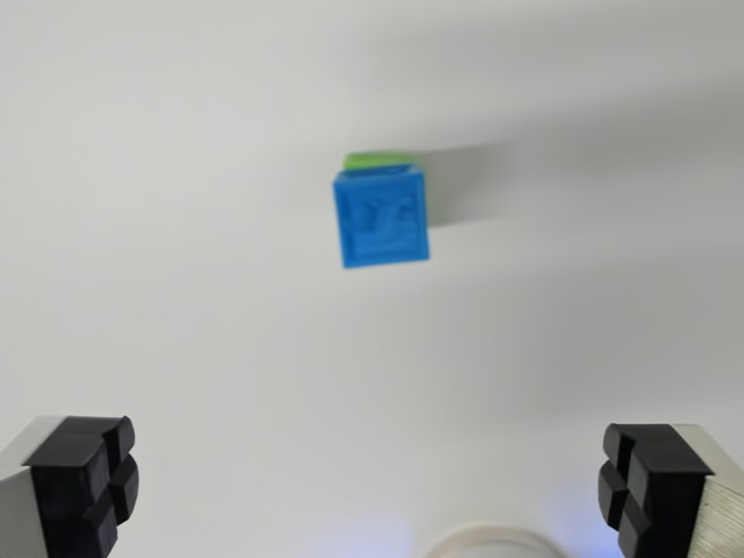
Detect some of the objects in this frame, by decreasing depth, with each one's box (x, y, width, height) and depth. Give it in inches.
green block: [343, 151, 74, 19]; 17.0 in
blue block: [334, 164, 95, 103]; 13.8 in

